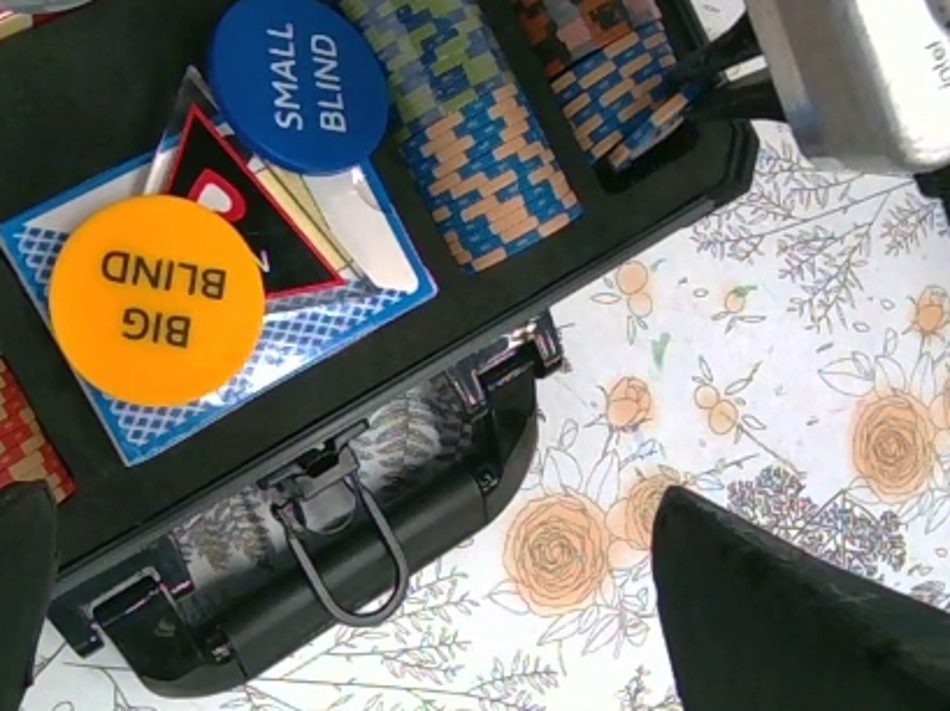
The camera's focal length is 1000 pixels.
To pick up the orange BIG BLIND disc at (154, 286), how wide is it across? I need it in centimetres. Looks like 4.8 cm.
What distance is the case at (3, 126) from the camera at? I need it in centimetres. Depth: 24.1 cm.
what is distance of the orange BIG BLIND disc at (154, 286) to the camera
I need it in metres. Approximately 0.227 m.
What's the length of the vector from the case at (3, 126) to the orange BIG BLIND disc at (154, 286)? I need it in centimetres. Roughly 5.8 cm.
